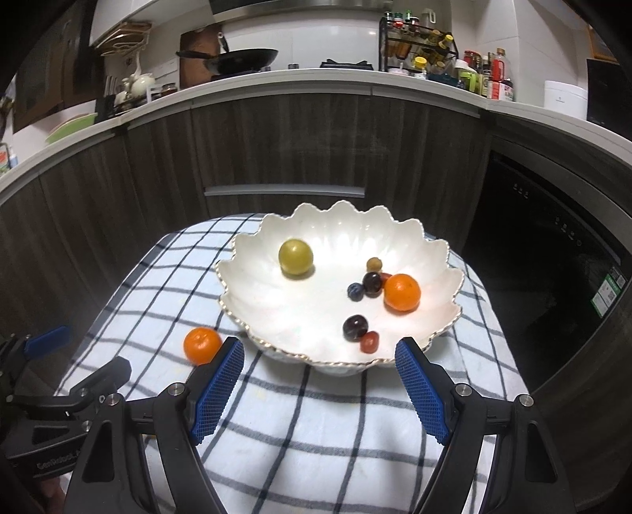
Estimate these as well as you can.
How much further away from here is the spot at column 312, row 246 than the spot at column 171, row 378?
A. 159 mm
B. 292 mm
A. 159 mm
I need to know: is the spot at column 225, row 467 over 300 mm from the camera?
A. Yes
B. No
B. No
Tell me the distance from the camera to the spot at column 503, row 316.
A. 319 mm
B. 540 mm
B. 540 mm
